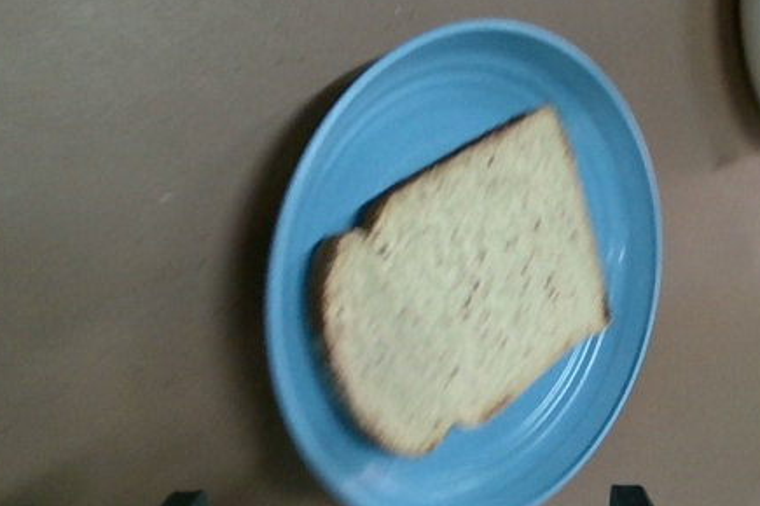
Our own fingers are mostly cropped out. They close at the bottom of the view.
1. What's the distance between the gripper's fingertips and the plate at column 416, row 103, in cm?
15.0 centimeters, roughly.
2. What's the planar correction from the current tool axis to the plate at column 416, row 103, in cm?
It's 0.5 centimeters to the left and 10.9 centimeters up in the gripper's frame.
